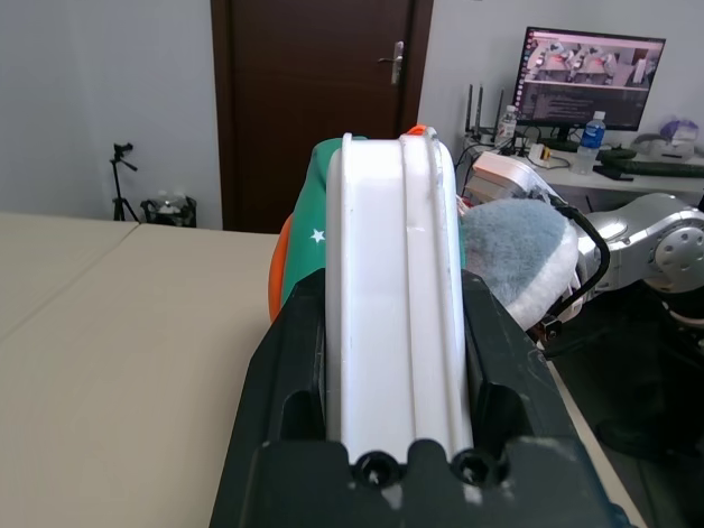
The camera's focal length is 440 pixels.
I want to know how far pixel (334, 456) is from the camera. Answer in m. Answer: Around 0.063 m
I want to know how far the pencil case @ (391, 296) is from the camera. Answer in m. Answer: Around 0.091 m
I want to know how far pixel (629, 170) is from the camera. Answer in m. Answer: Around 1.520 m
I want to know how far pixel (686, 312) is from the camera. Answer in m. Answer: Around 0.343 m
